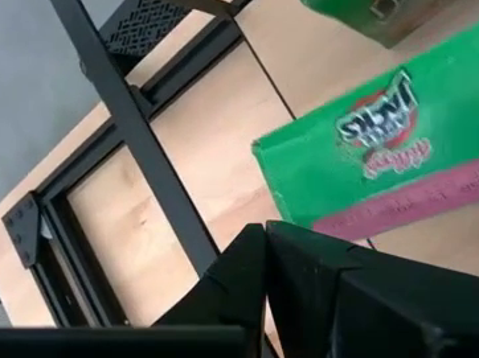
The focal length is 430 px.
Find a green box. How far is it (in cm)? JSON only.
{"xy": [430, 124], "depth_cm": 10.1}
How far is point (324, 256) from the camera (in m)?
0.075
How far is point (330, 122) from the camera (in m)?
0.115
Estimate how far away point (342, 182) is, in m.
0.115
